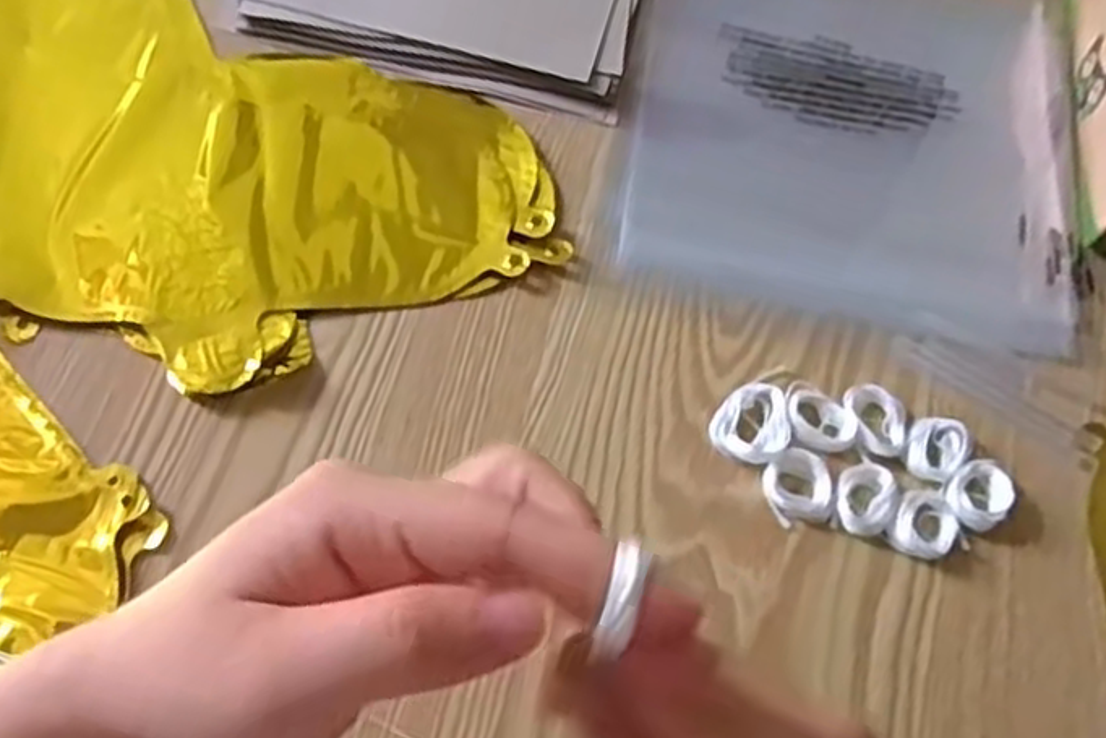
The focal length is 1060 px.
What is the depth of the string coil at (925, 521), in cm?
41.6
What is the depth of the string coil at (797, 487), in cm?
42.2
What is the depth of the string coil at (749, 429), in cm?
43.7
